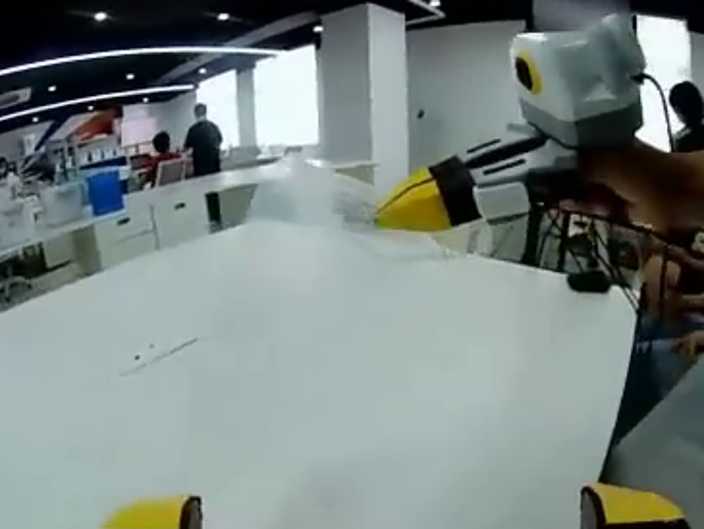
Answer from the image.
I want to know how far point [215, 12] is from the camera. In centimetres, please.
413.8 cm
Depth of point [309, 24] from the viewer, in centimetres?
476.6 cm
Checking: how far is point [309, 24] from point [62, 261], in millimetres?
4105 mm
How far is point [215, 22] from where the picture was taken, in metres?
4.455 m
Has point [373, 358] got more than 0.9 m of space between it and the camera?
no
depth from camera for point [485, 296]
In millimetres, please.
721 mm
